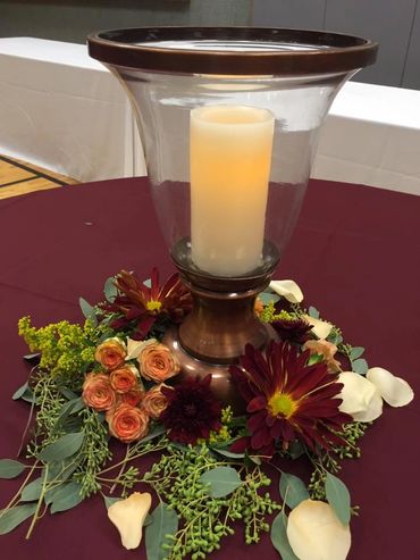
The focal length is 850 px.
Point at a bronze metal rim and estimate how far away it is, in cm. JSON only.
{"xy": [233, 61], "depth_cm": 61.2}
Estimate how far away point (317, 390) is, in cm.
74.0
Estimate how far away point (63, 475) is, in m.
0.721
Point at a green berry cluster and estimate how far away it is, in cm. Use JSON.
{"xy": [206, 506], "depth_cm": 69.2}
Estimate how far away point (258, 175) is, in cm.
71.4
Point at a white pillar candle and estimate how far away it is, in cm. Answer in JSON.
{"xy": [228, 185], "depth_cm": 70.8}
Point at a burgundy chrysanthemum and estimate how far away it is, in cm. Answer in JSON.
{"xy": [288, 399], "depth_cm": 73.7}
